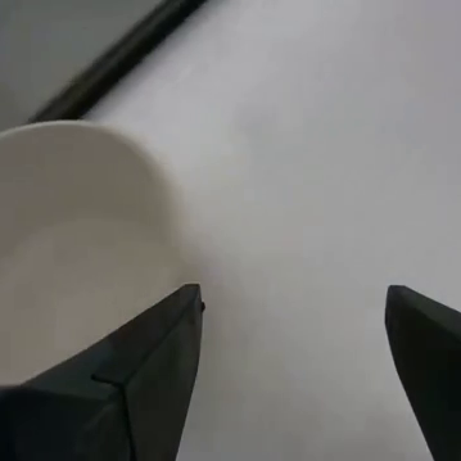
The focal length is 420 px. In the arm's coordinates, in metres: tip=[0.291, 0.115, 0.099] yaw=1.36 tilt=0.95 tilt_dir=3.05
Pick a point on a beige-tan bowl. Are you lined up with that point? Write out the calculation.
Beige-tan bowl: at (7, 257)
Where the gripper would land if it went straight down: (325, 397)
Offset right in the image: about -0.189 m
Offset up in the image: about 0.086 m
Image right, in the arm's axes = (cos(yaw), sin(yaw)) = (cos(1.36), sin(1.36)) = (0.209, 0.978)
Image up, in the arm's axes = (-sin(yaw), cos(yaw)) = (-0.978, 0.209)
Move = offset right * image right + offset up * image up = -0.189 * (0.209, 0.978) + 0.086 * (-0.978, 0.209) = (-0.124, -0.167) m
Goal = tip + move = (0.291, 0.115) + (-0.124, -0.167) = (0.167, -0.052) m
Length of the move = sqrt((-0.124)^2 + (-0.167)^2) = 0.208 m
Lined up (within 0.02 m)? 0.208 >= 0.02, so no
